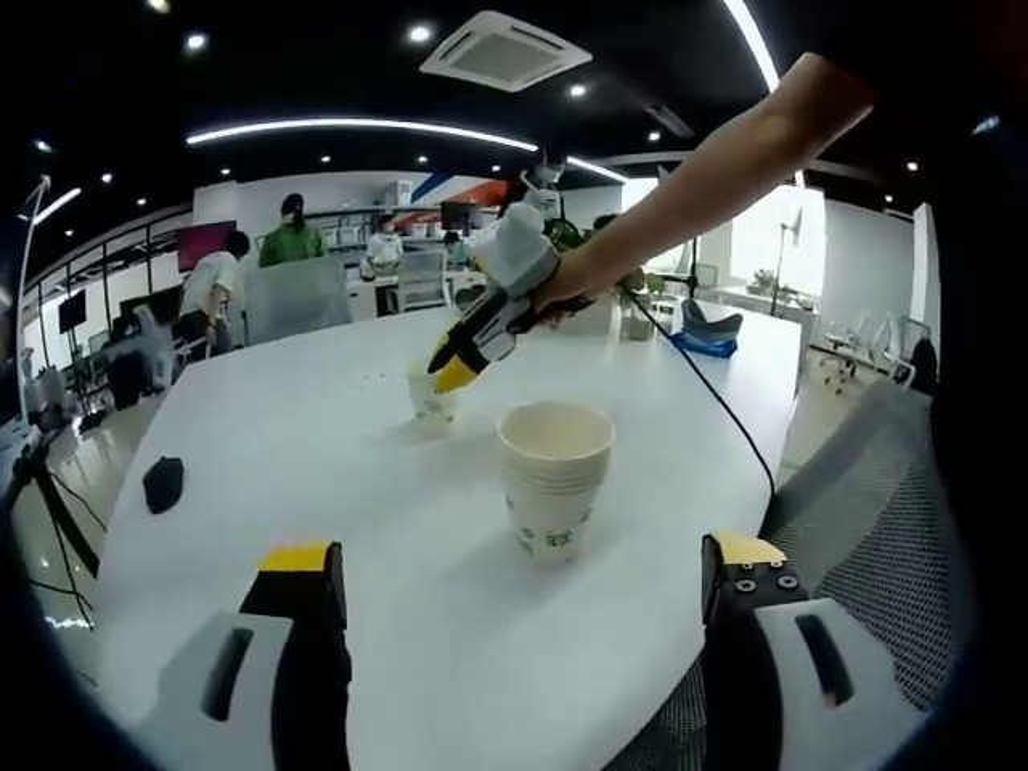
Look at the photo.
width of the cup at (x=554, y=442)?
60 millimeters
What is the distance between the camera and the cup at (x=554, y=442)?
238 millimeters
